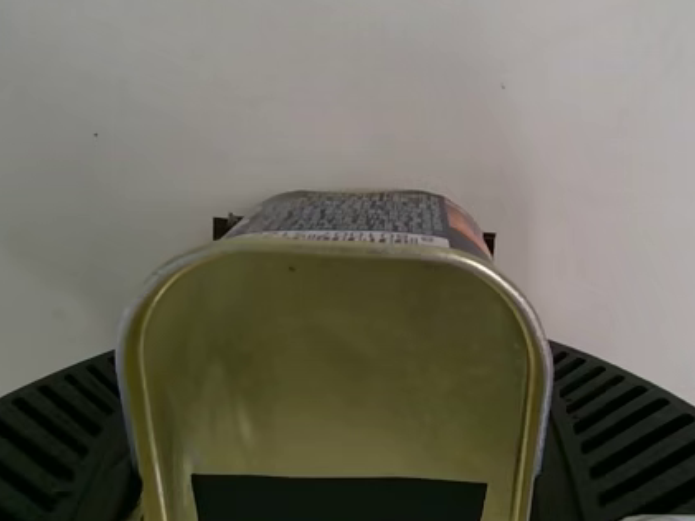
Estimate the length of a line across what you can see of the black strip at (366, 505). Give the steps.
Real size ≈ 4.2 cm
Opposite edges: (194, 501), (482, 508)
Apparent size = √((482 - 194)² + (508 - 501)²) = 288 px
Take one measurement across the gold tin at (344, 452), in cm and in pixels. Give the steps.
Real size ≈ 5.7 cm
Opposite edges: (137, 452), (538, 452)
Apparent size = 538 - 137 = 401 px
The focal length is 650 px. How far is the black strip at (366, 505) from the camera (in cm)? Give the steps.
Distance = focal length × real size / apparent size = 650 × 4.2 / 288 = 9.5 cm
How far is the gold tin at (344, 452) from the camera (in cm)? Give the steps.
Distance = focal length × real size / apparent size = 650 × 5.7 / 401 = 9.2 cm
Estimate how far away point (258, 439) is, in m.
0.092
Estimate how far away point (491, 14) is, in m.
0.118
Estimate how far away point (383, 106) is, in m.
0.125
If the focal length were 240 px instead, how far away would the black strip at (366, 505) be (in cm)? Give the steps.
Distance = focal length × real size / apparent size = 240 × 4.2 / 288 = 3.5 cm
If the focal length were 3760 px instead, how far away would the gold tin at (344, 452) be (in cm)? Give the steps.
Distance = focal length × real size / apparent size = 3760 × 5.7 / 401 = 53.4 cm
